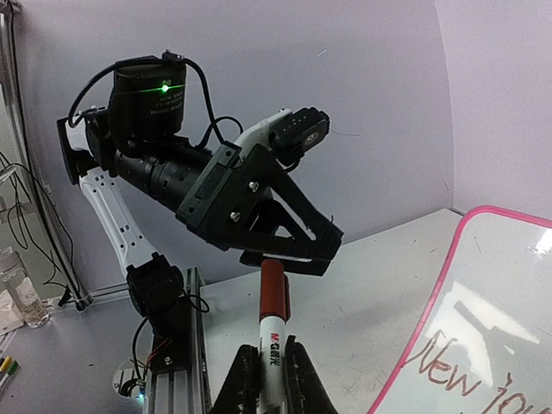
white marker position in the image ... 273,345
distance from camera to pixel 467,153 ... 692mm
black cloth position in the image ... black cloth not visible
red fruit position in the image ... can't see any red fruit
